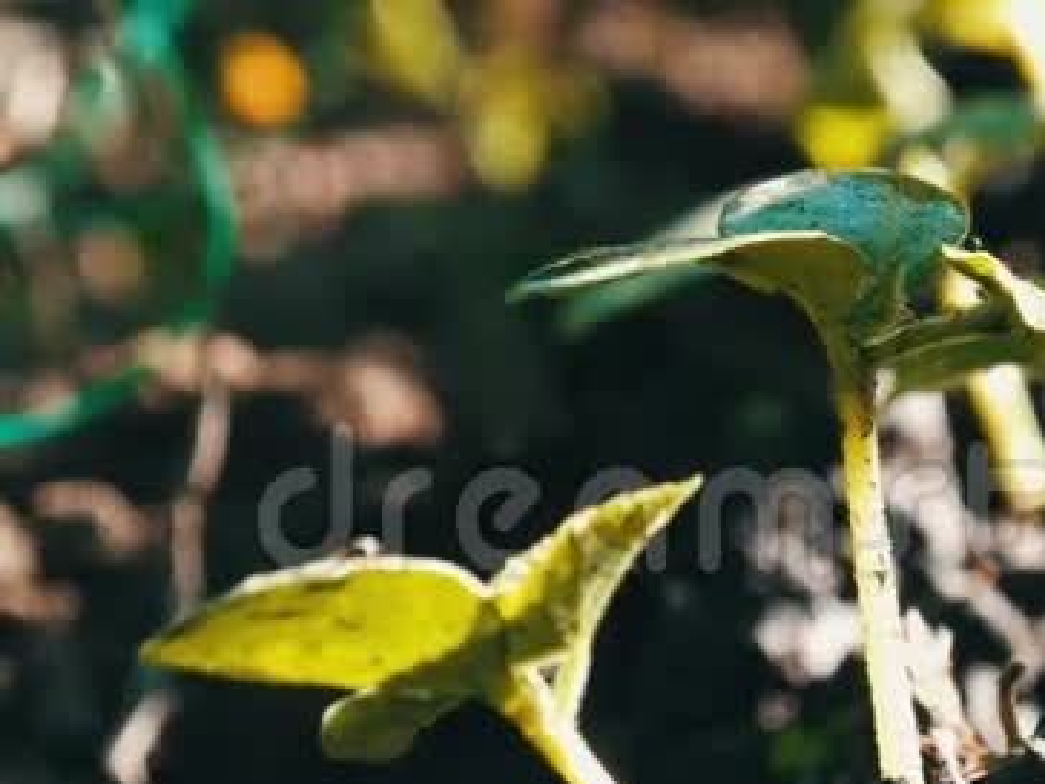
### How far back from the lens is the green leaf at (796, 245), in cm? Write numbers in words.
thirty-six centimetres

